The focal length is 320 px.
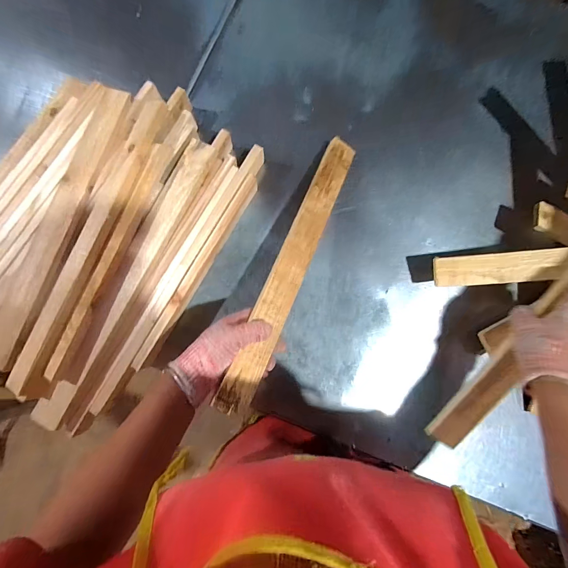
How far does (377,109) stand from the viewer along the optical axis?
0.637 metres

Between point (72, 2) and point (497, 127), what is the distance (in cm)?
90.6

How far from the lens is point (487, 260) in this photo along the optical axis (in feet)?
1.687

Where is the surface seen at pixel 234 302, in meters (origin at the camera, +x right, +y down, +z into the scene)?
(-0.090, 0.034, 0.576)

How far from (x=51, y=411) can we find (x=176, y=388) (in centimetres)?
24.4

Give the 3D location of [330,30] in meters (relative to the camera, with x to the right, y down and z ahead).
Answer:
(0.094, -0.515, 0.648)

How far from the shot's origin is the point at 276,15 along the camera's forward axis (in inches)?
25.74

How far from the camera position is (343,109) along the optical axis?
2.076 feet

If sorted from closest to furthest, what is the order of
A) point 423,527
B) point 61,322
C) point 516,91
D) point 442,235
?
point 423,527 → point 61,322 → point 442,235 → point 516,91

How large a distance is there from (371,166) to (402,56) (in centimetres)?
25.6

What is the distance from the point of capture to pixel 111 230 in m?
0.501

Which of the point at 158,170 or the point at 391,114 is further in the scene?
the point at 391,114

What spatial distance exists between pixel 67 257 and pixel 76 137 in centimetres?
21.7

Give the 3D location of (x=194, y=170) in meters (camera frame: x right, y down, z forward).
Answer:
(-0.152, -0.192, 0.539)

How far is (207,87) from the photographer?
62.6cm

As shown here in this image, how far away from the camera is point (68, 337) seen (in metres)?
0.471

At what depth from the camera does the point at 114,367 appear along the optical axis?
50.2cm

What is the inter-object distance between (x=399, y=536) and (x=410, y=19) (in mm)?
879

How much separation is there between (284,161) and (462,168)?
347 millimetres

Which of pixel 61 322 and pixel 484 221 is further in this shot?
pixel 484 221

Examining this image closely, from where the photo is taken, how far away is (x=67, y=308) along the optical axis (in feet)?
1.576

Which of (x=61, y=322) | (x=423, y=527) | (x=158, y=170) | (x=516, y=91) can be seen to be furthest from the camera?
(x=516, y=91)

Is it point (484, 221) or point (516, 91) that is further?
point (516, 91)
